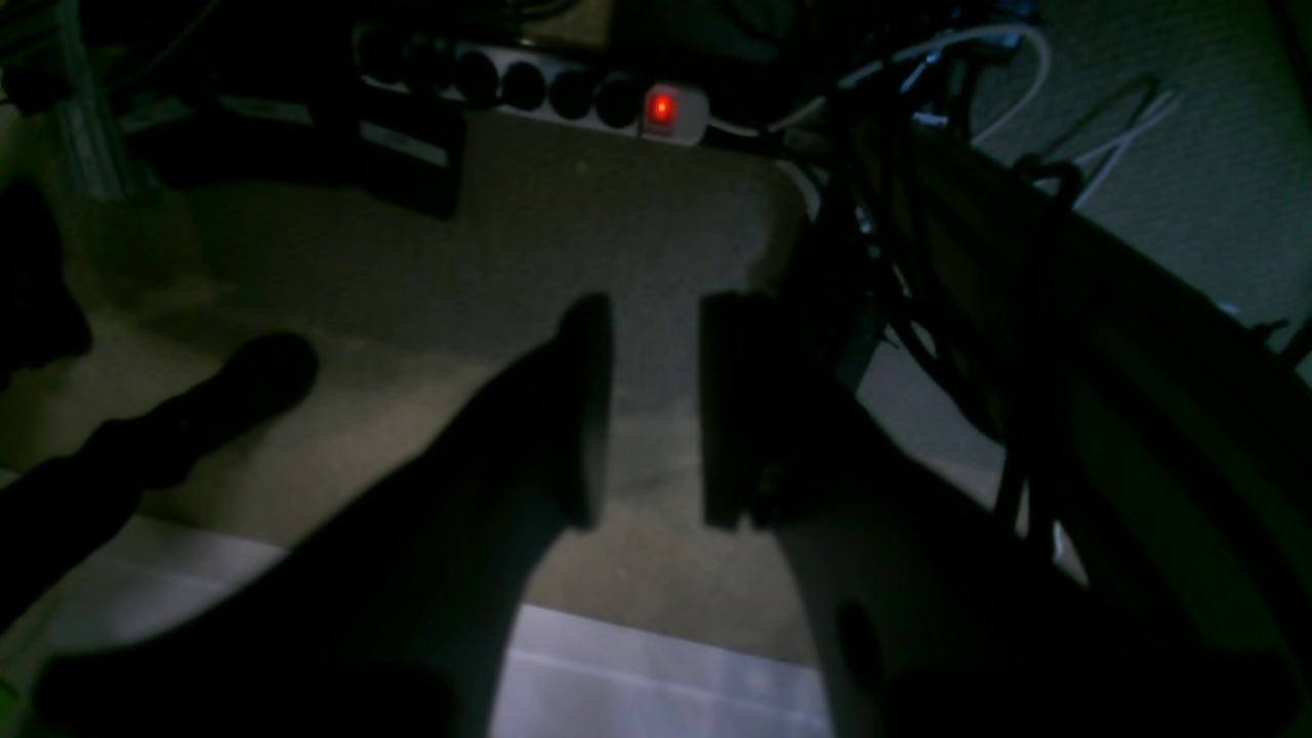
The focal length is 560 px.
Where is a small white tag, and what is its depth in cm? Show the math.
Position in the image: (375, 134)
Edge pixels: (361, 129), (447, 159)
Span in pixels = √((447 - 361)² + (159 - 129)²) = 91 px
True span ≈ 8.4 cm
Depth = focal length · true span / span in pixels = 560 · 8.4 / 91 = 51.7 cm
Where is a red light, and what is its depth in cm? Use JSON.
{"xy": [662, 109], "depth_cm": 44.1}
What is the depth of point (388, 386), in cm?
74.0
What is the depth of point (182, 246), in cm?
65.2
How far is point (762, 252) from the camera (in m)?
0.579
